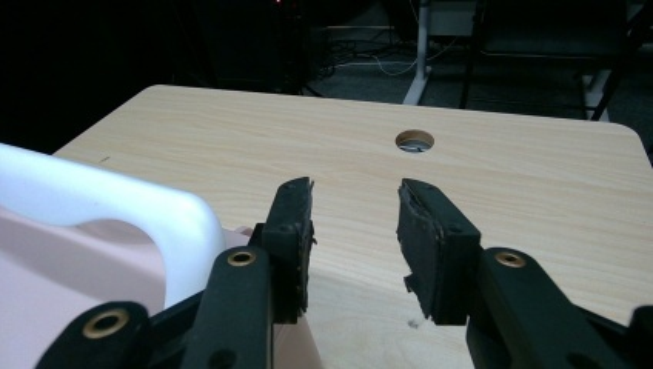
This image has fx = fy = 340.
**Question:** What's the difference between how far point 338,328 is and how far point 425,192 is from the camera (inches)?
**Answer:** ~7.2 inches.

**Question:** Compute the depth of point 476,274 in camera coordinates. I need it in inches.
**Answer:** ~2.8 inches.

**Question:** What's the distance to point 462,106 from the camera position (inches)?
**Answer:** ~49.7 inches.

